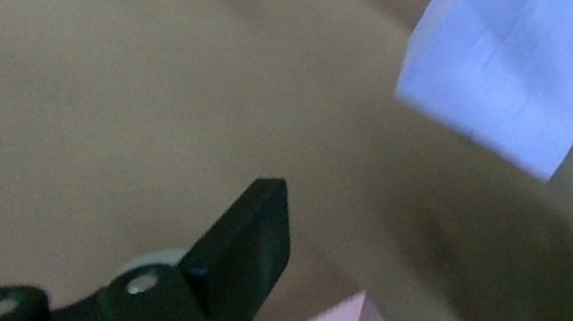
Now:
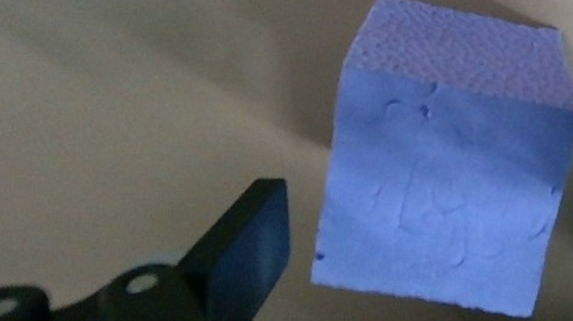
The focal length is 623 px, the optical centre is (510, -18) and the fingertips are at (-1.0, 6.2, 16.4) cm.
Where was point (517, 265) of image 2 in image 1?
[557, 131]
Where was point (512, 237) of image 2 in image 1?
[564, 106]
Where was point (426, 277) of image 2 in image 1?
[487, 116]
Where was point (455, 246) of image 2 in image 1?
[516, 101]
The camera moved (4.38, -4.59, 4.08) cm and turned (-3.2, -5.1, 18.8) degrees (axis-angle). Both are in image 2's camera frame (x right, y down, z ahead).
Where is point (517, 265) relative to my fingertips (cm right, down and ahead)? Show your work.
In image 1: (557, 131)
Lens distortion: small
With the camera's turn undone = (557, 131) rotated by (3.2, 5.1, -18.8) degrees = (652, 65)
Parallax in y = 65 - 265 = -200 px
Pixels from centre = 65 - (-18) = 83 px
Depth = (focal length * move down - pixels from centre * move ahead) / parallax = (623 * (-4.59) - 83 * 4.08) / (-200) = (-2859.57 - 338.64) / (-200) = -3198.21 / (-200) = 16.0 cm
Right of the camera = (x - centre x) * depth / focal length = (517 - 510) * 16.0 / 623 = 0.2 cm
Down from the camera = (y - centre y) * depth / focal length = (265 - (-18)) * 16.0 / 623 = 7.3 cm
From the fingertips = (right, down, depth) - fingertips = (0.2, 7.3, 16.0) - (-1.0, 6.2, 16.4) = (1.2, 1.1, -0.4) cm
Between the fingers? maybe
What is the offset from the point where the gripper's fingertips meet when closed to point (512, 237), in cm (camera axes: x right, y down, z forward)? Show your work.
In image 1: (564, 106)
Lens distortion: small
With the camera's turn undone = (564, 106) rotated by (3.2, 5.1, -18.8) degrees = (651, 39)
Parallax in y = 39 - 237 = -198 px
Pixels from centre = 39 - (-18) = 57 px
Depth = (focal length * move down - pixels from centre * move ahead) / parallax = (623 * (-4.59) - 57 * 4.08) / (-198) = (-2859.57 - 232.56) / (-198) = -3092.13 / (-198) = 15.6 cm
Right of the camera = (x - centre x) * depth / focal length = (512 - 510) * 15.6 / 623 = 0.1 cm
Down from the camera = (y - centre y) * depth / focal length = (237 - (-18)) * 15.6 / 623 = 6.4 cm
From the fingertips = (right, down, depth) - fingertips = (0.1, 6.4, 15.6) - (-1.0, 6.2, 16.4) = (1.1, 0.2, -0.8) cm
Between the fingers? yes
